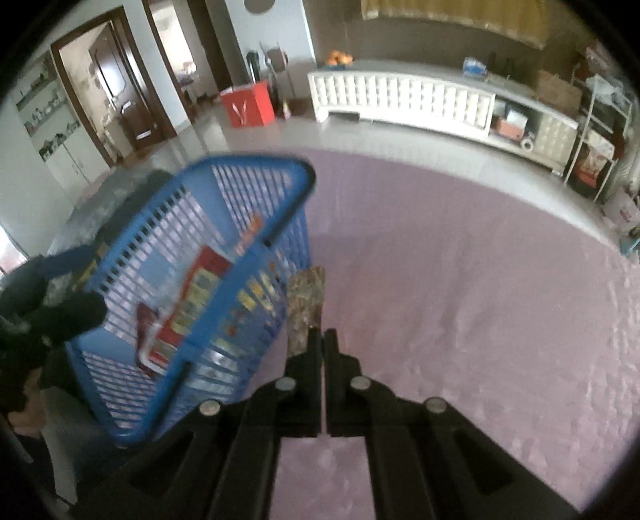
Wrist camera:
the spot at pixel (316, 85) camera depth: 126.3 centimeters.
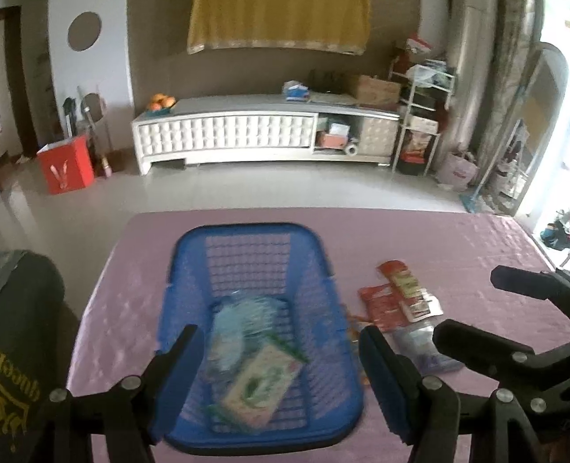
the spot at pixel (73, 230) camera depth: 116.4 centimeters.
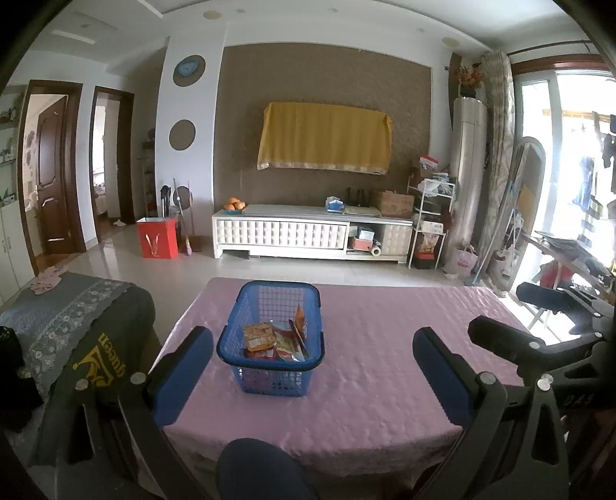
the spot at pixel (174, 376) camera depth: 6.9 centimeters.
